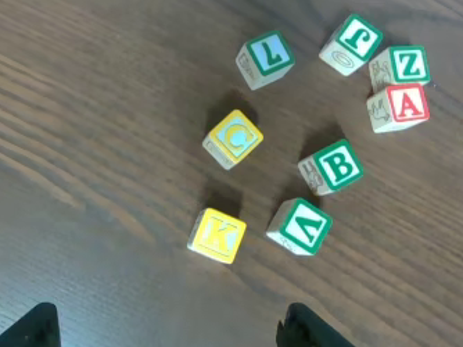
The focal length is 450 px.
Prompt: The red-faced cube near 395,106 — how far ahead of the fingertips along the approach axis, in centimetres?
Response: To be level with the red-faced cube near 395,106, the gripper must still advance 25.3 centimetres.

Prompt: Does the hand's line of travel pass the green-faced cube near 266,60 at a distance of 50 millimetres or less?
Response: No.

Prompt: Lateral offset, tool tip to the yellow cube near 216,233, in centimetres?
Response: Lining my fingers up with the yellow cube near 216,233 takes a sideways move of 3.4 centimetres right.

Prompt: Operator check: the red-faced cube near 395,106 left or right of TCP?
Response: The lateral correction needed for the red-faced cube near 395,106 is to the right.

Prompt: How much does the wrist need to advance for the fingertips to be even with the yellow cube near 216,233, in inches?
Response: Moving straight along its axis, the tool tip reaches the level of the yellow cube near 216,233 after 7.4 inches.

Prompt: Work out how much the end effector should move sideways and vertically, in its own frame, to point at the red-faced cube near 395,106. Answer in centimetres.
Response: In gripper coordinates, pointing the fingers straight at the red-faced cube near 395,106 calls for a shift of 17.1 centimetres right and 3.3 centimetres down.

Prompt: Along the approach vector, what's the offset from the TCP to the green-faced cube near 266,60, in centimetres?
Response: Counting only the direction the gripper points, the green-faced cube near 266,60 is ahead of the jaw tips by 26.4 centimetres.

